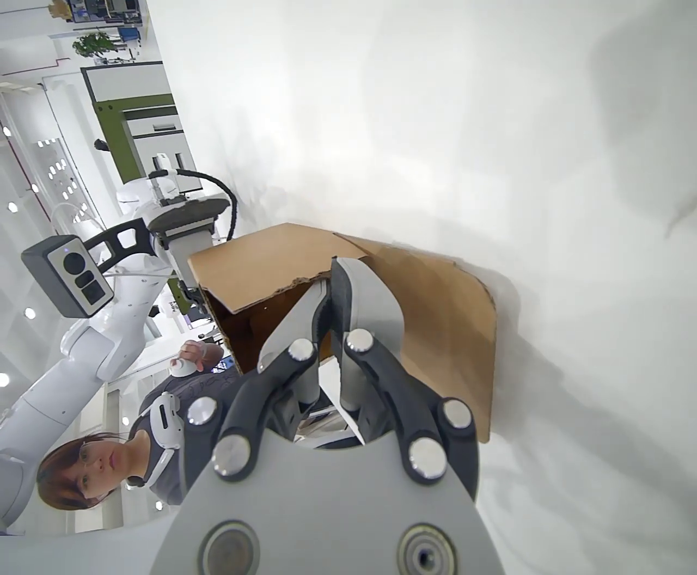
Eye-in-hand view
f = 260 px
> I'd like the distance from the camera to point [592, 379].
Close to 6.1 cm.
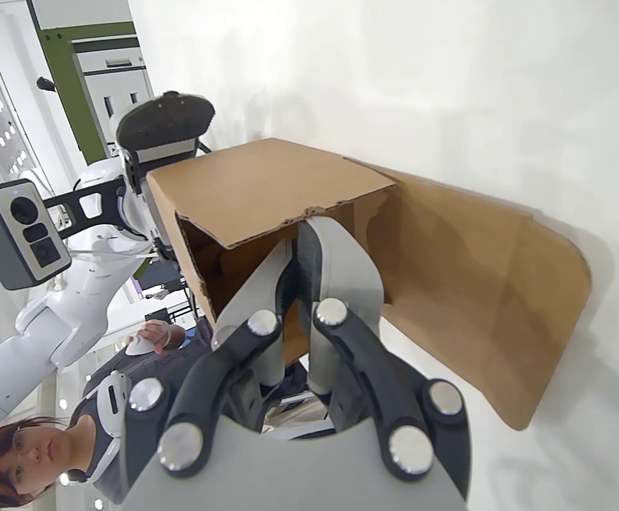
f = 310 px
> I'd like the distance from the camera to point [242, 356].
Close to 7.7 cm.
